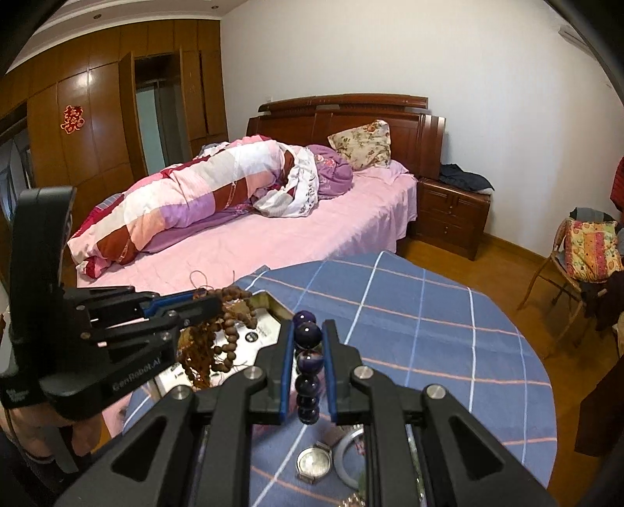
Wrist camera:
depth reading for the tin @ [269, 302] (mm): 338
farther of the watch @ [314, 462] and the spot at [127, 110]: spot at [127, 110]
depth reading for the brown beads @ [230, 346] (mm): 178
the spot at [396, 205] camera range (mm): 1187
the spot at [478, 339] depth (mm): 266
